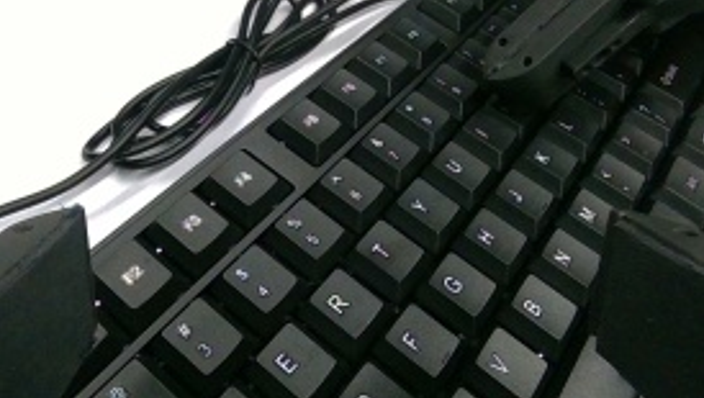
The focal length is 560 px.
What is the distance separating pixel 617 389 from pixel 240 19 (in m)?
0.175

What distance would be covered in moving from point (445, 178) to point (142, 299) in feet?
0.292

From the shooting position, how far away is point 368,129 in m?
0.170

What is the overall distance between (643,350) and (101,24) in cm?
19.7

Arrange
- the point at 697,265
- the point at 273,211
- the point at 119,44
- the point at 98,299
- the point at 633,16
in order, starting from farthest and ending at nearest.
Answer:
the point at 119,44 > the point at 633,16 > the point at 273,211 > the point at 98,299 > the point at 697,265

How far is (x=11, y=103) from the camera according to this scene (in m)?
0.170

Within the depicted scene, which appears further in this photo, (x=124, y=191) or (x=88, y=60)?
(x=88, y=60)

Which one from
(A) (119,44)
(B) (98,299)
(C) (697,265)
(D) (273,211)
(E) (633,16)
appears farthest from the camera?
(A) (119,44)

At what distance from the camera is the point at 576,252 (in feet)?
0.517

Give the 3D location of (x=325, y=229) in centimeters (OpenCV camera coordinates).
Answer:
(-0.7, 0.8, 14.3)

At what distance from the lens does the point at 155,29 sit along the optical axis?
0.203 m

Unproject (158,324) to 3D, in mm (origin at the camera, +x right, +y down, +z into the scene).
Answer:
(-44, 29, 122)

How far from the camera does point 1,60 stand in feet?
0.589

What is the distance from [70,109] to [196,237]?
79 mm

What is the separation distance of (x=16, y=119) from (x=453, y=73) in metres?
0.142

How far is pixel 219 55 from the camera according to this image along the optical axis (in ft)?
0.616

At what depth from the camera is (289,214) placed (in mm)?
143

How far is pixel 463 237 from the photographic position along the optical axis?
152 mm

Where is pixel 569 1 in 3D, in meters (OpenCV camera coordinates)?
(0.064, -0.059, 0.173)

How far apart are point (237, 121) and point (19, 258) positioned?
12.0 cm

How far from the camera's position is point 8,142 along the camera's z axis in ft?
0.532

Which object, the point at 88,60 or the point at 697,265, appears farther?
the point at 88,60
